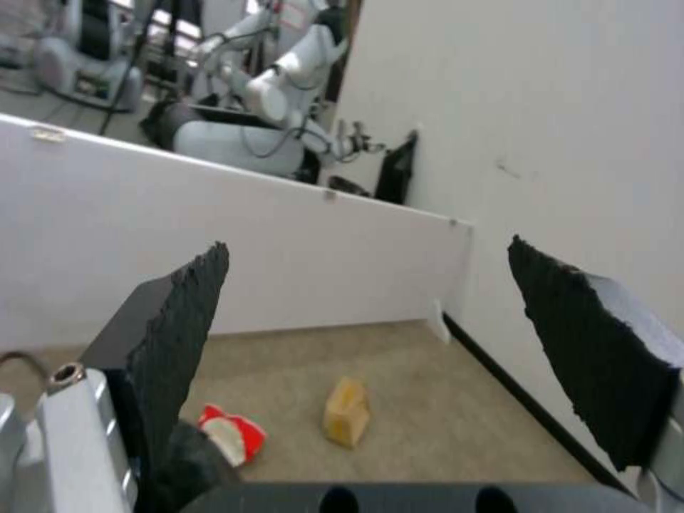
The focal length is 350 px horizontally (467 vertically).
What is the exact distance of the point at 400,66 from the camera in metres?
2.051

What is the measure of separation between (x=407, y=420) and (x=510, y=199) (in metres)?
0.893

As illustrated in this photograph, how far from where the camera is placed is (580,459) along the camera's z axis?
1.288 m

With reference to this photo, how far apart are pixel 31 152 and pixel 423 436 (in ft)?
3.668

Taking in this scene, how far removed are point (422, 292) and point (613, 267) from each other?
70.8cm

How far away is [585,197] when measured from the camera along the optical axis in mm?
1311

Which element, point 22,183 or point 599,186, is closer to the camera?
point 22,183

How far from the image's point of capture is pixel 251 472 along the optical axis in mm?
786

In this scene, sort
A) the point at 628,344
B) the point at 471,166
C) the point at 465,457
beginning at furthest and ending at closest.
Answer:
1. the point at 471,166
2. the point at 465,457
3. the point at 628,344

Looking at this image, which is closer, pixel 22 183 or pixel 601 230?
pixel 22 183

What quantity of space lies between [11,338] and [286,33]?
1091mm

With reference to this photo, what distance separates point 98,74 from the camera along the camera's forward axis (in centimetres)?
222.5

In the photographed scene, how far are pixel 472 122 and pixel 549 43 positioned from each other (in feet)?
1.258

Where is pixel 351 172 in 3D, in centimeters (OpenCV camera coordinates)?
(5.6, -41.7, 231.5)

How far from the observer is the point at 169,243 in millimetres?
871

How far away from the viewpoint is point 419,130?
6.339ft

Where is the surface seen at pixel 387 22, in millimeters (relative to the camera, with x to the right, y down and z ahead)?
(278, -1089, 2146)

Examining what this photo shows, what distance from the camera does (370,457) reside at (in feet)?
3.119

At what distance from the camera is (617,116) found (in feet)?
4.076

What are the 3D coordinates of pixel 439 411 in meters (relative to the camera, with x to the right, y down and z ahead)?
(0.339, 0.412, 1.218)

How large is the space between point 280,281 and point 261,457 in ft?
1.353

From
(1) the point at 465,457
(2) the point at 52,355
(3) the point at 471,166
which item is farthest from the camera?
(3) the point at 471,166

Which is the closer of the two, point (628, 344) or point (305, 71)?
point (628, 344)
